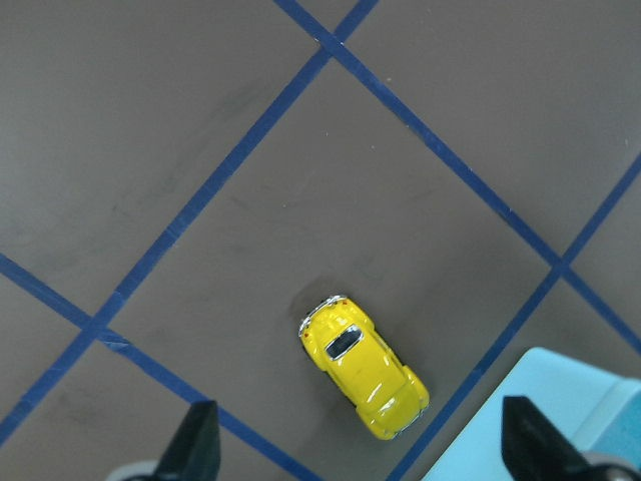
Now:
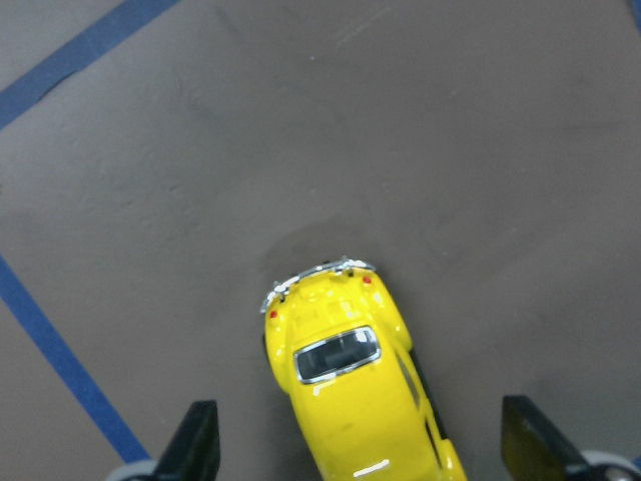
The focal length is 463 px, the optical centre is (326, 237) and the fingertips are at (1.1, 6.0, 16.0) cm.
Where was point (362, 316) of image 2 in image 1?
[348, 320]
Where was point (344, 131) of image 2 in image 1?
[310, 234]
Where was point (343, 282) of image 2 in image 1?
[333, 308]
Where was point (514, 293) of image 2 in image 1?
[412, 283]
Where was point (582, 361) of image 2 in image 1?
[453, 304]
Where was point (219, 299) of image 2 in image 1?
[273, 337]
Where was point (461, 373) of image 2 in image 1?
[400, 330]
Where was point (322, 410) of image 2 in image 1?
[345, 369]
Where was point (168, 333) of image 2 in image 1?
[251, 364]
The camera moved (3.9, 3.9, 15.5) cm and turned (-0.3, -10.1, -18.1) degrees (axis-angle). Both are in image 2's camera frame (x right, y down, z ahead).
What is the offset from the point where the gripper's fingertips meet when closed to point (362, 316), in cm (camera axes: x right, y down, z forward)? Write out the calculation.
In image 1: (348, 320)
Lens distortion: small
Without the rotation = (348, 320) rotated by (0.3, 10.1, 18.1) degrees = (403, 335)
Disparity in x = 403 - 362 = 41 px
Pixels from centre = 403 - 326 = 77 px
Depth = (focal length * move right - pixels from centre * move ahead) / disparity = (463 * 3.9 - 77 * 15.5) / 41 = (1805.7 - 1193.5) / 41 = 612.2 / 41 = 14.9 cm
Right of the camera = (x - centre x) * depth / focal length = (362 - 326) * 14.9 / 463 = 1.2 cm
Down from the camera = (y - centre y) * depth / focal length = (316 - 237) * 14.9 / 463 = 2.5 cm
From the fingertips = (right, down, depth) - fingertips = (1.2, 2.5, 14.9) - (1.1, 6.0, 16.0) = (0.1, -3.5, -1.1) cm
Between the fingers? no
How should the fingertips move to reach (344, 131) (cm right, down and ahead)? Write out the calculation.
In image 1: (310, 234)
Lens distortion: small
Without the rotation = (310, 234) rotated by (0.3, 10.1, 18.1) degrees = (393, 240)
Disparity in y = 240 - 131 = 109 px
Pixels from centre = 240 - 237 = 3 px
Depth = (focal length * move down - pixels from centre * move ahead) / disparity = (463 * 3.9 - 3 * 15.5) / 109 = (1805.7 - 46.5) / 109 = 1759.2 / 109 = 16.1 cm
Right of the camera = (x - centre x) * depth / focal length = (344 - 326) * 16.1 / 463 = 0.6 cm
Down from the camera = (y - centre y) * depth / focal length = (131 - 237) * 16.1 / 463 = -3.7 cm
From the fingertips = (right, down, depth) - fingertips = (0.6, -3.7, 16.1) - (1.1, 6.0, 16.0) = (-0.5, -9.7, 0.1) cm
Between the fingers? no
